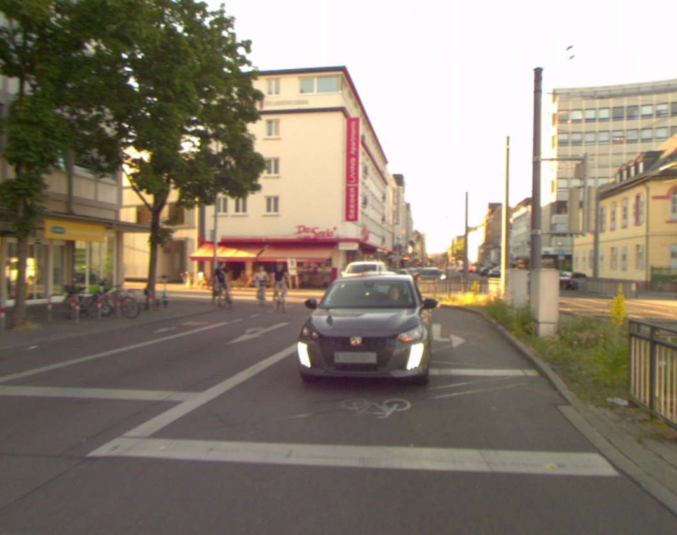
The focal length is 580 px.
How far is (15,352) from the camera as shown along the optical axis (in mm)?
11072

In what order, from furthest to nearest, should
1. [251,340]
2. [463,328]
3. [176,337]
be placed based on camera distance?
[463,328], [176,337], [251,340]

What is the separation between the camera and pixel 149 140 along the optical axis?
14.6m

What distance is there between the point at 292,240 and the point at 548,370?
32.5 m

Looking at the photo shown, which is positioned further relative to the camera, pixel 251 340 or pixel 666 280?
pixel 666 280

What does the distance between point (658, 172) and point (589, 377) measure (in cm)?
4353

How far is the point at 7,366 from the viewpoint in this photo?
10.1m

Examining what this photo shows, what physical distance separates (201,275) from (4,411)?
3742cm

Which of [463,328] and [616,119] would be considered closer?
[463,328]

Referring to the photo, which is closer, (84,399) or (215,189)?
(84,399)

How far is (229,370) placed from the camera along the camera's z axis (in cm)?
942

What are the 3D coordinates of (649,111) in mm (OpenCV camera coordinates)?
(41762, -21145, 81087)

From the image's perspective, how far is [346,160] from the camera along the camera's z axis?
42.4 m

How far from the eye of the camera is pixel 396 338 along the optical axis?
7568 millimetres

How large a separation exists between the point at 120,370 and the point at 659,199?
46.7m

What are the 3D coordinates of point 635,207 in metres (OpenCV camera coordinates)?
(24.85, -5.03, 50.40)

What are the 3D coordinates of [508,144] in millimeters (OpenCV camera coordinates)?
(6164, -4527, 21782)

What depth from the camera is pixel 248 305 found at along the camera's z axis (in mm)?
24452

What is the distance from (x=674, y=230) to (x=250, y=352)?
1730 inches

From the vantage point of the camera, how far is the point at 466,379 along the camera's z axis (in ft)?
28.9

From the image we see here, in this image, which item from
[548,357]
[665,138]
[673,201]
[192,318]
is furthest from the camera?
[665,138]

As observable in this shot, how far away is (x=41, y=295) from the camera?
2131 cm

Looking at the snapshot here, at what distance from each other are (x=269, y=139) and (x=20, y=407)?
3726 cm
